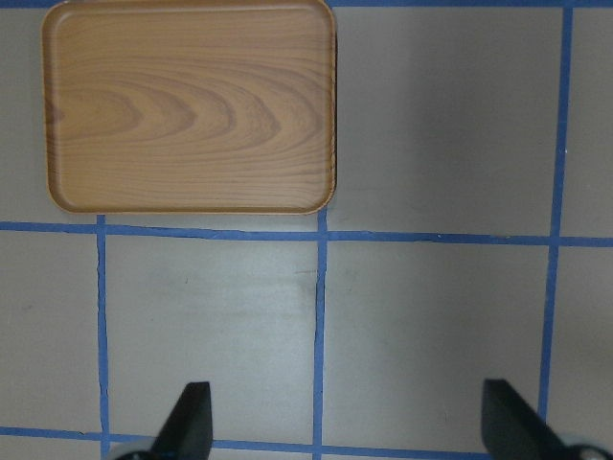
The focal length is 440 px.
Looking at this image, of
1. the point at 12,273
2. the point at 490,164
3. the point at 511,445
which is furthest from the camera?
the point at 12,273

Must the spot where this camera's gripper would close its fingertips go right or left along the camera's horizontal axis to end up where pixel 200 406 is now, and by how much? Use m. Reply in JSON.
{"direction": "left", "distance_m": 0.045}

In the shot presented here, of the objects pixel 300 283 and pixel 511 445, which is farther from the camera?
pixel 300 283

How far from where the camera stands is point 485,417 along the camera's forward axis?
0.471 feet

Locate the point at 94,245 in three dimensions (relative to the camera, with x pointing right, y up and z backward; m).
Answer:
(-0.239, -0.018, -0.489)

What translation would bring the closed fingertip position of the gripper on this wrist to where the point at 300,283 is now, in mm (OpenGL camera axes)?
(-23, 0, -320)

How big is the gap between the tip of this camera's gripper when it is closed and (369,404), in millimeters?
357

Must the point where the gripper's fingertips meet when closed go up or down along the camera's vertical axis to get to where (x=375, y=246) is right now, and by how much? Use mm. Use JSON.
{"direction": "up", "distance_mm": 40}

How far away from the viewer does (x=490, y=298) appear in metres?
0.47

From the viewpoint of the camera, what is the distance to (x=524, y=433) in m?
0.12

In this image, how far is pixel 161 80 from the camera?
18.41 inches

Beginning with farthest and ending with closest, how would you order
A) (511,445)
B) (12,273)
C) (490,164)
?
1. (12,273)
2. (490,164)
3. (511,445)

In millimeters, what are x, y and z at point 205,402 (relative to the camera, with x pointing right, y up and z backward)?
(-33, -55, -139)

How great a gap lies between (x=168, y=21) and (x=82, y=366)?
1.280 feet

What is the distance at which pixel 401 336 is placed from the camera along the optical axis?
479mm

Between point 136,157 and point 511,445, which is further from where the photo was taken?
point 136,157

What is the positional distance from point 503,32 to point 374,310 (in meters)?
0.32

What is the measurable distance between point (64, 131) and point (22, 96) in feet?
0.20

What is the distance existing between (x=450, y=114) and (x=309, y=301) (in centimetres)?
24.6

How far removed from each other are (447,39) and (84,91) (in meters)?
0.39

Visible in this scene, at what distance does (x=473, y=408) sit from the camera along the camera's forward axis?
0.48 meters

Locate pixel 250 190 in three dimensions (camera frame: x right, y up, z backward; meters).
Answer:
(-0.064, 0.042, -0.472)

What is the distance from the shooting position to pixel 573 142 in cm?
45.3

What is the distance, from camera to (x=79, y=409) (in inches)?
19.91

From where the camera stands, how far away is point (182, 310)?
49.0cm

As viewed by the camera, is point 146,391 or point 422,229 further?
point 146,391

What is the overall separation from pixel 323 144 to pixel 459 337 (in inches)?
9.95
